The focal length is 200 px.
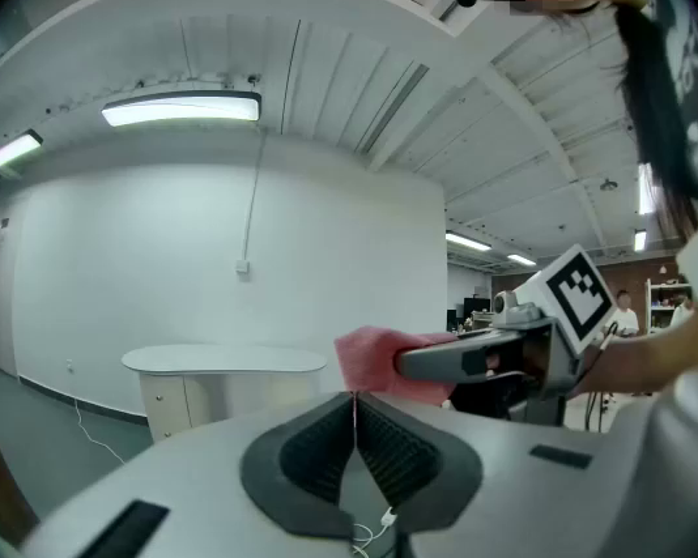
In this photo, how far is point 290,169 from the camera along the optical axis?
5.227 ft

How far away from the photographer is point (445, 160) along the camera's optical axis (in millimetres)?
1813

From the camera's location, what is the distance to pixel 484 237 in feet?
11.37

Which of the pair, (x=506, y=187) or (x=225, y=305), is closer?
(x=225, y=305)

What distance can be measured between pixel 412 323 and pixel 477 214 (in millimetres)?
2243

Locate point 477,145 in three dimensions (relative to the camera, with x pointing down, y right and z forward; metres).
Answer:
(-1.306, 1.233, 1.513)

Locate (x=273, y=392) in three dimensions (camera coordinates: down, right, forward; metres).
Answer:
(0.643, -0.429, 0.974)

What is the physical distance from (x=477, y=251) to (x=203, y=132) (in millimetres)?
5224

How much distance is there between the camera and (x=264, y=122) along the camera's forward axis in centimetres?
146.2

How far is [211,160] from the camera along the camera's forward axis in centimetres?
137.6

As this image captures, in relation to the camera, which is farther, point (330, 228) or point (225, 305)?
point (330, 228)

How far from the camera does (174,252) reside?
48.49 inches

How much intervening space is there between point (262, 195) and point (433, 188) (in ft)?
6.08

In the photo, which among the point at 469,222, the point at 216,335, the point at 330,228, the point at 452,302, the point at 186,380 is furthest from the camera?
the point at 452,302

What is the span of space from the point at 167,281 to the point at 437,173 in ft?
9.31

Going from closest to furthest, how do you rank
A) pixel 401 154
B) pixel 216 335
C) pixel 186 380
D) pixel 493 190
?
1. pixel 186 380
2. pixel 216 335
3. pixel 401 154
4. pixel 493 190

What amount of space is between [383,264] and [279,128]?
5.306 feet

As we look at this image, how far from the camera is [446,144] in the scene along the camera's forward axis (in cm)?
160.2

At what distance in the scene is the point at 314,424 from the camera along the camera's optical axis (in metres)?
0.07

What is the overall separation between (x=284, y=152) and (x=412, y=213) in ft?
4.54

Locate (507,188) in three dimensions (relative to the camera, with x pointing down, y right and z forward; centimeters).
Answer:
(-116.8, 199.5, 198.6)

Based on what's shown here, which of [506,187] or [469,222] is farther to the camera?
[469,222]

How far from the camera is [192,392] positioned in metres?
0.81
